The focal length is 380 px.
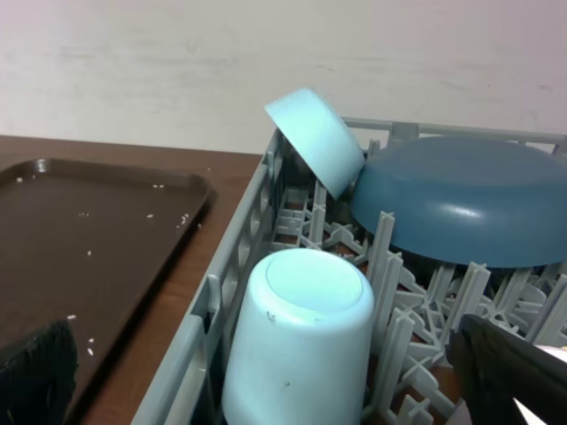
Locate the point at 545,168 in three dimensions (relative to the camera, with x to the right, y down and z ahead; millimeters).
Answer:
(219, -37, 336)

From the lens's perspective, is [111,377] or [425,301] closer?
[111,377]

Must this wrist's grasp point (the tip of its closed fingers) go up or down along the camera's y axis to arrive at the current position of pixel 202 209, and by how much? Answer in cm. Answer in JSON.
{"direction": "up", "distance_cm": 3.8}

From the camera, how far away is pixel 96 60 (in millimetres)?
574

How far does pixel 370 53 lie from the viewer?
538 millimetres

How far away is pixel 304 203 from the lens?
19.20 inches

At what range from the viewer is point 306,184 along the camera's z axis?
506 millimetres

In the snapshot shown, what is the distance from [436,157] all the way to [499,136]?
163 millimetres

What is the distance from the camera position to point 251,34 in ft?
1.765

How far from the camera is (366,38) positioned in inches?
20.79

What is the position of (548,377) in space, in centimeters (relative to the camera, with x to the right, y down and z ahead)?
(4.5, 2.8, 6.8)

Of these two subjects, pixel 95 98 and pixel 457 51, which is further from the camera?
pixel 95 98

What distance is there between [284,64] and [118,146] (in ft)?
1.007

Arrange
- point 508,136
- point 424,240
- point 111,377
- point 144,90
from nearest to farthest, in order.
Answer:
point 111,377, point 424,240, point 508,136, point 144,90

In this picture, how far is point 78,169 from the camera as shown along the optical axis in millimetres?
532

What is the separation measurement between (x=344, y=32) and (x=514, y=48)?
0.728ft

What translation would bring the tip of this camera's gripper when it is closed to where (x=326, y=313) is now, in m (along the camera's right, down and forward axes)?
(0.024, 0.006, 0.061)

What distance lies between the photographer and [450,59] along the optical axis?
1.752ft

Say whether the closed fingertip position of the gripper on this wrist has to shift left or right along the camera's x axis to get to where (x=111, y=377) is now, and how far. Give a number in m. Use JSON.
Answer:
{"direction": "left", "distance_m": 0.117}

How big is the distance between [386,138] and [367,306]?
0.363 m

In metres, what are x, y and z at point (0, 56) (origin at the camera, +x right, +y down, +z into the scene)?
(-0.459, -0.254, 0.583)

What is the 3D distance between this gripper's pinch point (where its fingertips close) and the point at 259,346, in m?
0.072

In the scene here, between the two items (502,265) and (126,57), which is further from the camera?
(126,57)

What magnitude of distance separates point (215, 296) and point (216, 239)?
0.206m

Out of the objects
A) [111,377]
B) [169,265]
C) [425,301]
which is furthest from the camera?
[169,265]

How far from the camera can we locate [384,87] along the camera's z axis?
22.02 inches

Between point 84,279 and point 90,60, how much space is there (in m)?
0.395
